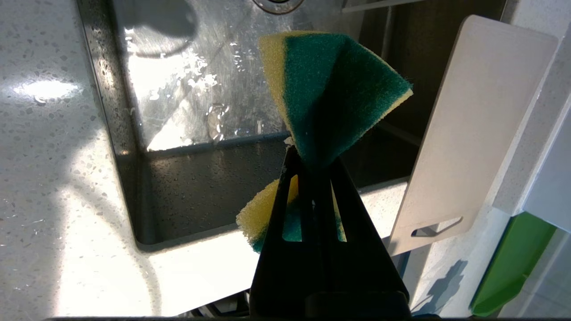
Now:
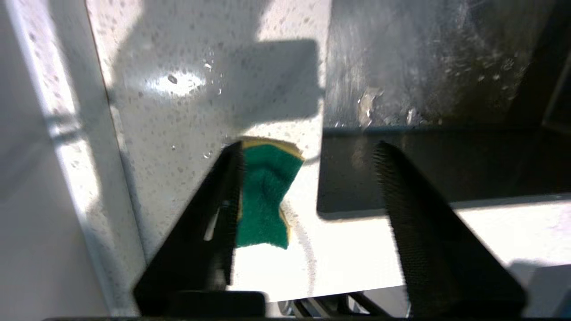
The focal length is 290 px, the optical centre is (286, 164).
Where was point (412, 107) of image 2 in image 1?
[260, 118]
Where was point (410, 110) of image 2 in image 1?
[258, 121]
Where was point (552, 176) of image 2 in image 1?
[364, 170]
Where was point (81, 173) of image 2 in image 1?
out of view
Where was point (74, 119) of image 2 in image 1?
out of view
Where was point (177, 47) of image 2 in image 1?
out of view
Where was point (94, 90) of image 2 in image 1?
out of view
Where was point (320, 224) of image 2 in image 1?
[143, 258]
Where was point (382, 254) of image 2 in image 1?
[217, 269]
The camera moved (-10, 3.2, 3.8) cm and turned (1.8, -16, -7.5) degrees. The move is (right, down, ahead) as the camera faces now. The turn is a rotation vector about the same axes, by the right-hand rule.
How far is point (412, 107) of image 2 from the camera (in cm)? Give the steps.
In image 1: (260, 118)
Lens distortion: small
With the camera's turn undone = (260, 118) rotated by (-1.8, 16, 7.5) degrees = (347, 129)
Shift in x = 347 − 412 = -65 px
Pixels from centre = 347 − 286 = 61 px
Depth = (focal length × move right − pixels from centre × move ahead) / shift = (290 × (-10) − 61 × 3.8) / (-65) = (-2900 − 231.8) / (-65) = -3131.8 / (-65) = 48.2 cm
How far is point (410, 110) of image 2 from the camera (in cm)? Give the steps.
In image 1: (258, 121)
Lens distortion: small
With the camera's turn undone = (258, 121) rotated by (-1.8, 16, 7.5) degrees = (345, 132)
Shift in x = 345 − 410 = -65 px
Pixels from centre = 345 − 286 = 59 px
Depth = (focal length × move right − pixels from centre × move ahead) / shift = (290 × (-10) − 59 × 3.8) / (-65) = (-2900 − 224.2) / (-65) = -3124.2 / (-65) = 48.1 cm
